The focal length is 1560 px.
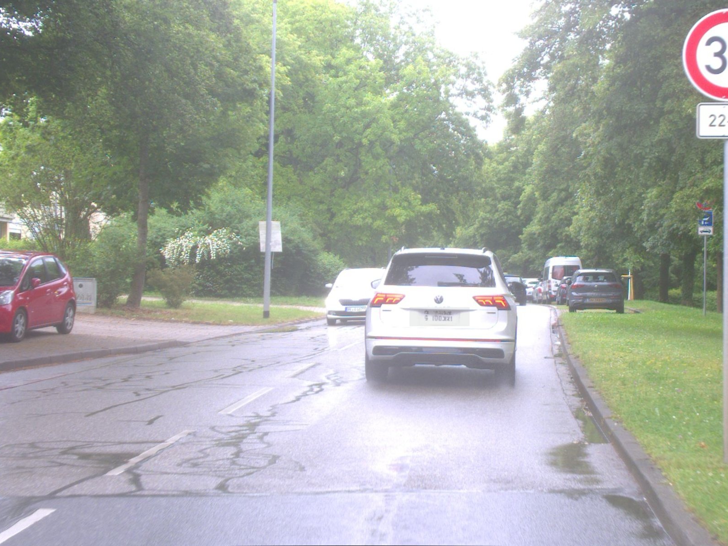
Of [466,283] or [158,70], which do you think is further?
[158,70]

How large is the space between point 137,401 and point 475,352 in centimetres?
393

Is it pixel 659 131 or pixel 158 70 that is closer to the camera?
pixel 158 70

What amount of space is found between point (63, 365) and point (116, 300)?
1739 centimetres

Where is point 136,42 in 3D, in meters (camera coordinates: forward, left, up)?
(28.41, 4.15, 4.17)

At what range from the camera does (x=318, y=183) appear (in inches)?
2825

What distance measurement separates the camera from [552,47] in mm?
32494

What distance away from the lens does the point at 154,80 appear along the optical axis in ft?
90.4

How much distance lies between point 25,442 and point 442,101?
5829 cm

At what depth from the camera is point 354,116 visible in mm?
68547

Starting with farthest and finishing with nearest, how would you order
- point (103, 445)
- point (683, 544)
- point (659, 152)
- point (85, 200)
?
point (85, 200) > point (659, 152) > point (103, 445) > point (683, 544)

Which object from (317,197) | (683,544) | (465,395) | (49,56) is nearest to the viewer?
(683,544)

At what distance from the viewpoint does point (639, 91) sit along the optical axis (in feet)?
105

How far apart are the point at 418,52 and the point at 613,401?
60.6 meters

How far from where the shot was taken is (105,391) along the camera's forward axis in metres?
17.2

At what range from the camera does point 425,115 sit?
69684mm

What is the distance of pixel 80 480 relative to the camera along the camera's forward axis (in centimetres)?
1007

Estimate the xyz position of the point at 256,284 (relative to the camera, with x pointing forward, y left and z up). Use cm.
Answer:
(5804, 401, -42)

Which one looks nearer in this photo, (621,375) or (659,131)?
(621,375)

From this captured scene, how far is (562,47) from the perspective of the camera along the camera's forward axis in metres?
32.8

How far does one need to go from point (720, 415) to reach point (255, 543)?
658 cm

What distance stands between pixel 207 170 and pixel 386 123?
27818mm

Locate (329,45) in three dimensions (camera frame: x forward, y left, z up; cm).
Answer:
(7138, 158, 1033)
